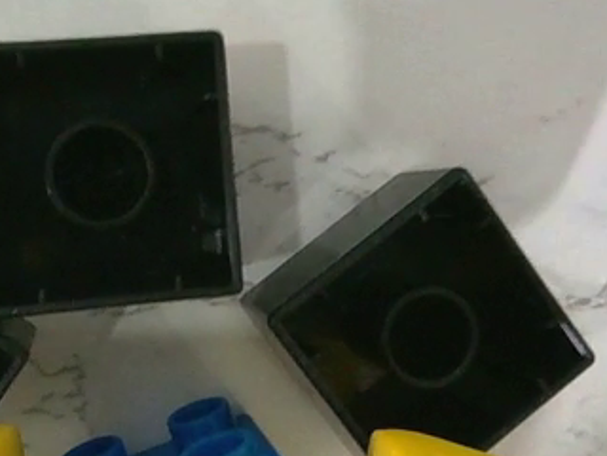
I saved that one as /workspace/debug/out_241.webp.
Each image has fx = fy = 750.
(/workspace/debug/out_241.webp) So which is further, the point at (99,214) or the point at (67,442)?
the point at (67,442)
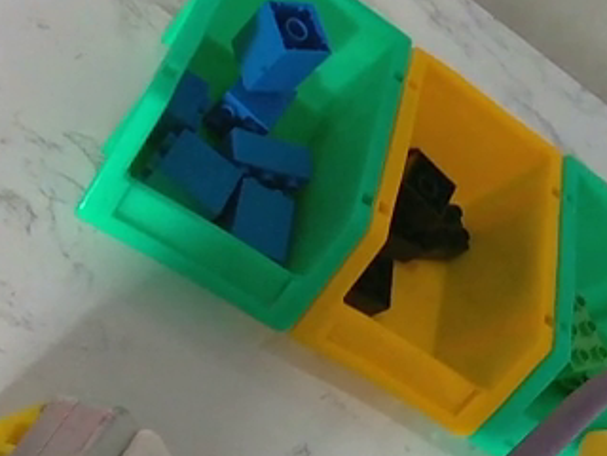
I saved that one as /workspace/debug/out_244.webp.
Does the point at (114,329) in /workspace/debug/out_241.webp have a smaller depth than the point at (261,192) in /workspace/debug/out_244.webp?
yes
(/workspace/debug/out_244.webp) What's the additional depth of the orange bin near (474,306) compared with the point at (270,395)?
approximately 0.068 meters
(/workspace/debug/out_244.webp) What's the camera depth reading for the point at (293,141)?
approximately 0.459 meters
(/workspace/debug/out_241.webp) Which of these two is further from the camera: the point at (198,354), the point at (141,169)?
the point at (198,354)
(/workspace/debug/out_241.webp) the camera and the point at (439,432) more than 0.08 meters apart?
yes
